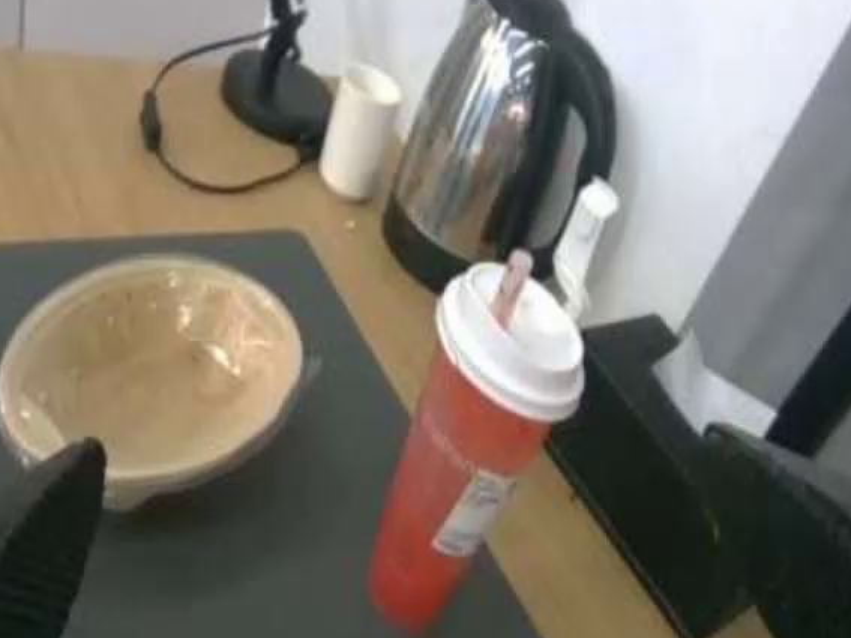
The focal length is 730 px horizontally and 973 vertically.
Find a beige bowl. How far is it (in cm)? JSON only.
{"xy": [150, 370], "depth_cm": 53.1}
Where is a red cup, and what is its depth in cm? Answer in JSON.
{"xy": [470, 452], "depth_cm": 41.4}
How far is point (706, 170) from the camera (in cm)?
66.8
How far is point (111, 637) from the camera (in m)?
0.432
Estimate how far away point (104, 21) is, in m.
1.210
